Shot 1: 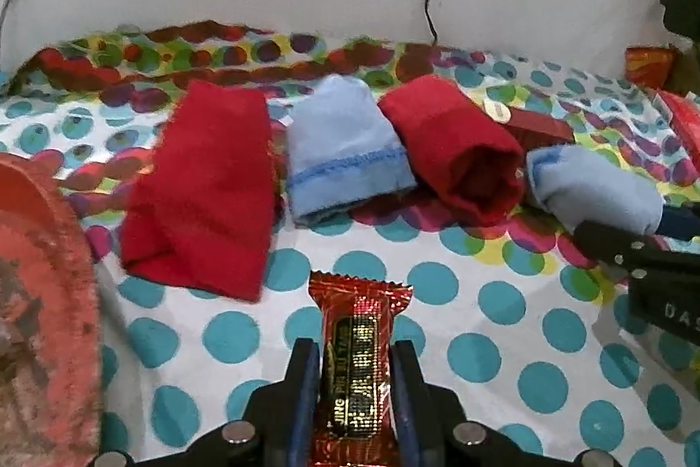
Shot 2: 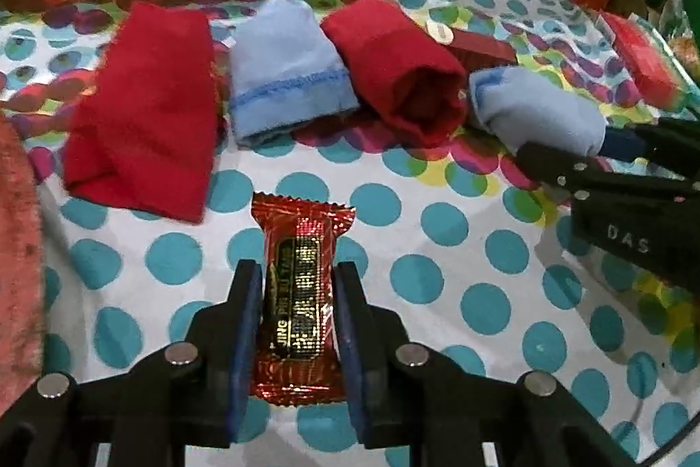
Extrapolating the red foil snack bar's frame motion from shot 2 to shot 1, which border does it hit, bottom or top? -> bottom
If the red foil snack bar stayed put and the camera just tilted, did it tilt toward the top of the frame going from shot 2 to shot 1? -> yes
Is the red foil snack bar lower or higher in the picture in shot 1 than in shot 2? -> lower
